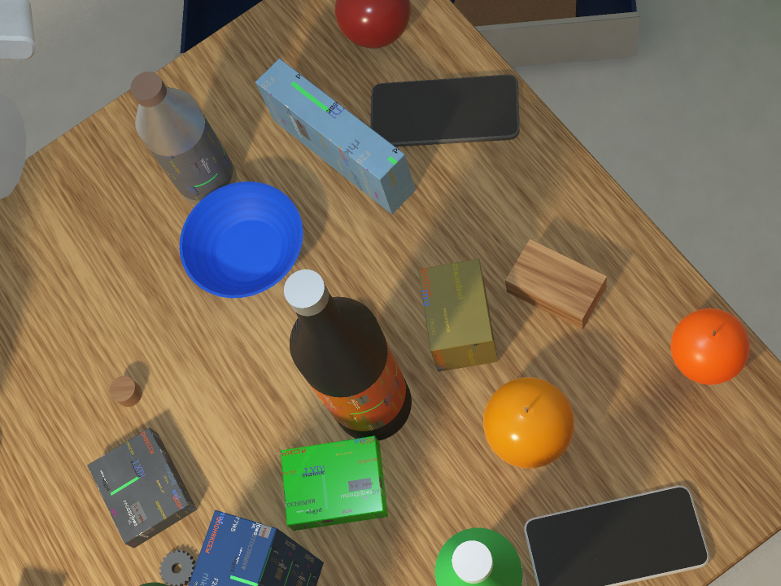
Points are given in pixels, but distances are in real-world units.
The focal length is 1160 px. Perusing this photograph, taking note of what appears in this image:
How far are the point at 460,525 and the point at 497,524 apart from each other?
3.4cm

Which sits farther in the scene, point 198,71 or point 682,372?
point 198,71

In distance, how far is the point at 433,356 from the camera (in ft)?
3.530

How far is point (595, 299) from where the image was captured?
3.608ft

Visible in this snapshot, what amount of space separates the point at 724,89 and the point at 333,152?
1246 millimetres

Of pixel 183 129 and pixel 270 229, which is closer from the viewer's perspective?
pixel 183 129

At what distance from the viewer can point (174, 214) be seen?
122.7cm

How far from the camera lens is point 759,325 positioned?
2.005 metres

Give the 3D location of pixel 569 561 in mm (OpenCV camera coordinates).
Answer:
(159, 237, 1028)

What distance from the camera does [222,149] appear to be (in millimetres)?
1185

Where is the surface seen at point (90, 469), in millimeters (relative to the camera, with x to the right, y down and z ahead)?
(-286, 168, 1108)

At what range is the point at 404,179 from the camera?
3.794 feet

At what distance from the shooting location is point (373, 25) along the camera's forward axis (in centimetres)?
120.6

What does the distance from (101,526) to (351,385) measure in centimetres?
33.6

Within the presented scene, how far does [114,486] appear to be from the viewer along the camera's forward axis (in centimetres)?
109.8

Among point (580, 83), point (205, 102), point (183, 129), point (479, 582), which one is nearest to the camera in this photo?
point (479, 582)

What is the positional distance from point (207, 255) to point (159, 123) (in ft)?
0.538
